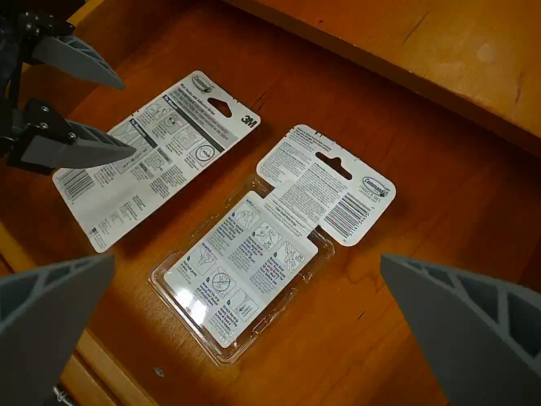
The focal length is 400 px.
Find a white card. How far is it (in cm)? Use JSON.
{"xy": [176, 132], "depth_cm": 34.8}
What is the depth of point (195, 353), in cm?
28.3
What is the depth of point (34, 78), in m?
0.354
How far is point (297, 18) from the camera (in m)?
0.278
